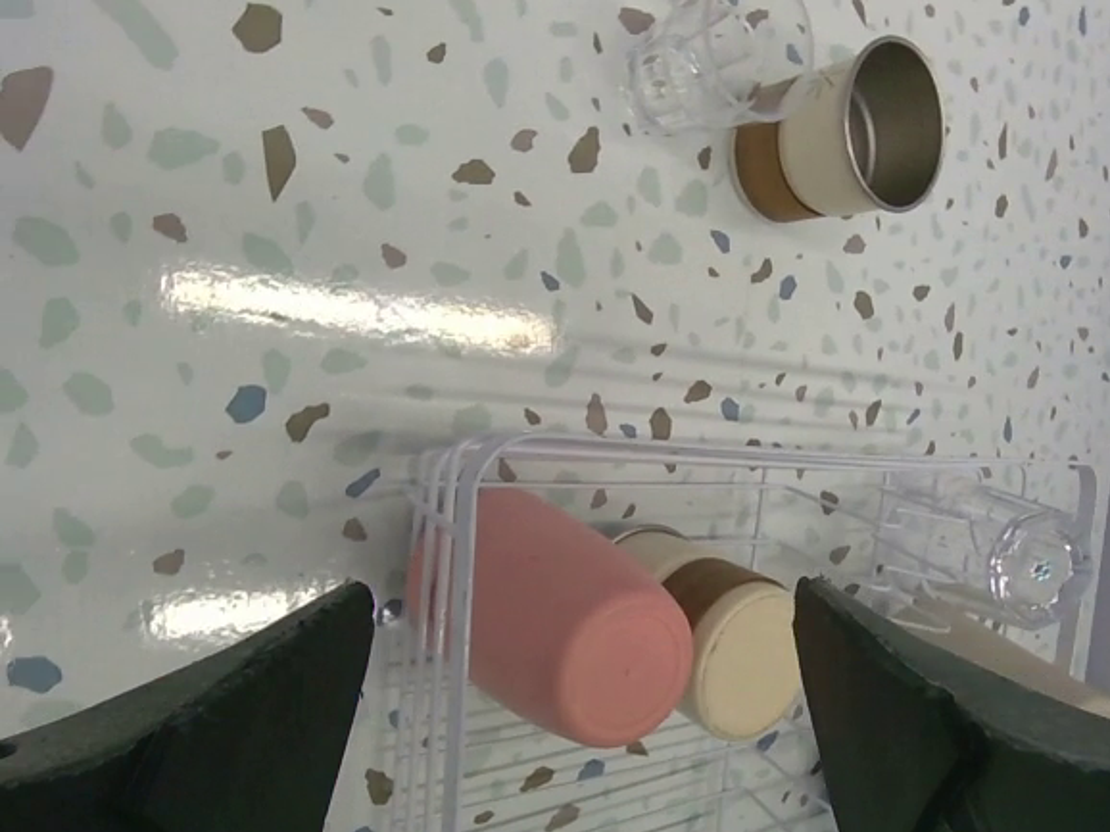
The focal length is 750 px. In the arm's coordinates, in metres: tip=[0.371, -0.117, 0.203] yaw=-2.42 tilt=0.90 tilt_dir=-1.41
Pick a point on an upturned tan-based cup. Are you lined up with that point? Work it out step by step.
Upturned tan-based cup: pixel (746, 650)
Where the gripper would land if lowered vertically: (338, 481)
Error right in the image ~ 0.124 m
Error up in the image ~ -0.062 m
Image right, in the arm's axes = (cos(yaw), sin(yaw)) = (cos(-2.42), sin(-2.42)) = (-0.751, -0.661)
Image up, in the arm's axes = (-sin(yaw), cos(yaw)) = (0.661, -0.751)
Move = error right * image right + error up * image up = 0.124 * (-0.751, -0.661) + (-0.062) * (0.661, -0.751) = (-0.134, -0.035) m
Target = tip + move = (0.371, -0.117) + (-0.134, -0.035) = (0.237, -0.152) m
Length of the move = sqrt((-0.134)**2 + (-0.035)**2) = 0.138 m
Lined up (within 0.02 m)? 0.138 >= 0.02, so no
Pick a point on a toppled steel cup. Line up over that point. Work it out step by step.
Toppled steel cup: pixel (845, 131)
Where the gripper would land if lowered vertically: (338, 481)
Error right in the image ~ 0.199 m
Error up in the image ~ 0.151 m
Image right, in the arm's axes = (cos(yaw), sin(yaw)) = (cos(-2.42), sin(-2.42)) = (-0.751, -0.661)
Image up, in the arm's axes = (-sin(yaw), cos(yaw)) = (0.661, -0.751)
Move = error right * image right + error up * image up = 0.199 * (-0.751, -0.661) + 0.151 * (0.661, -0.751) = (-0.050, -0.245) m
Target = tip + move = (0.371, -0.117) + (-0.050, -0.245) = (0.321, -0.362) m
Length of the move = sqrt((-0.050)**2 + (-0.245)**2) = 0.250 m
Already lined up (within 0.02 m)? 0.250 >= 0.02, so no
